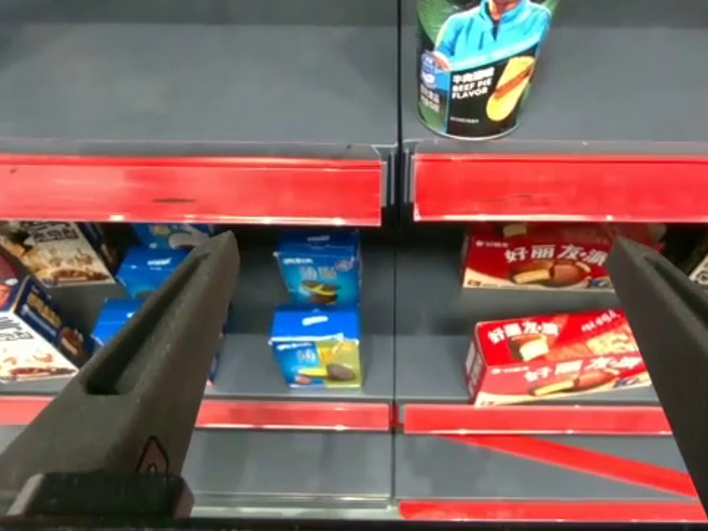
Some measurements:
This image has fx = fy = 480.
Need depth of the green can at pixel (484,67) from the camera. Measure in cm. 25.9
how far away is pixel (148,157) from the camera in this shot
Measure in cm. 30.1
Work out how far pixel (357,379) is from the camera's viewpoint. Measure in cm. 62.3
Give me the range from the camera to pixel (139,403). Measure in cm. 7.7
How far does pixel (549,93) lie from the point of view of this shot? Measure in cm. 31.5
Estimate depth: pixel (145,393). Measure in cm. 7.9
